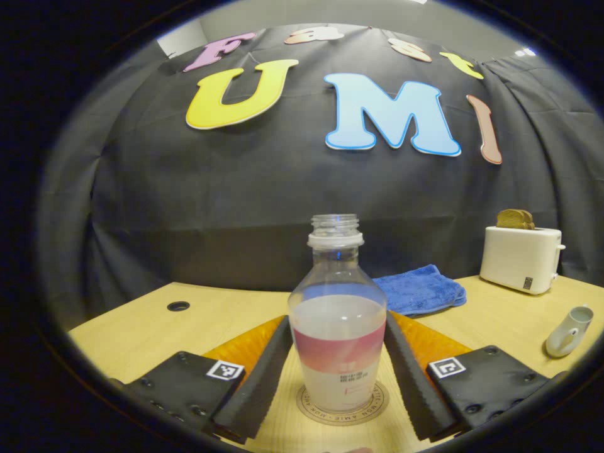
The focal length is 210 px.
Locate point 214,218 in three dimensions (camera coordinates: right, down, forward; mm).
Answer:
(-220, -24, 470)

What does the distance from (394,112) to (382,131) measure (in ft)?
0.264

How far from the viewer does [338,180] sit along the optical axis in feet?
1.407

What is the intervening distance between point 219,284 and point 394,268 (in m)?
0.456

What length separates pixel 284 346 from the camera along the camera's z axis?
0.115 meters

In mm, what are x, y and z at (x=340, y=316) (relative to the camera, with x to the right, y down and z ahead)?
(20, 57, 100)

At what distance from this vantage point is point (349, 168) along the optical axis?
1.393 ft

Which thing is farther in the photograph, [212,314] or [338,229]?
[212,314]

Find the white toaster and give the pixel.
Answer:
(520, 258)

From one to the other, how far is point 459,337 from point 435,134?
1.729 feet

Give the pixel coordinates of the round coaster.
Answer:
(306,406)

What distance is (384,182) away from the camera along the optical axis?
1.372 ft

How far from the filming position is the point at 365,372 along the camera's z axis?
0.328ft

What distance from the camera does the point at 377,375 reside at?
167 mm

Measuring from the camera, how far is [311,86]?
42.1 centimetres

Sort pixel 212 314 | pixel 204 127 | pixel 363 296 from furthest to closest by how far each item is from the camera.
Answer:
pixel 204 127
pixel 212 314
pixel 363 296

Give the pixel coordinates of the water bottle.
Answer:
[338,327]

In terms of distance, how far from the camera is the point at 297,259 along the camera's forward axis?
459mm

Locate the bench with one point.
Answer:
[136,327]

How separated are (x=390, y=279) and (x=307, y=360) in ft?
1.257

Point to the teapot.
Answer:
(569, 331)

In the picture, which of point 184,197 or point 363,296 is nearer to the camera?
point 363,296
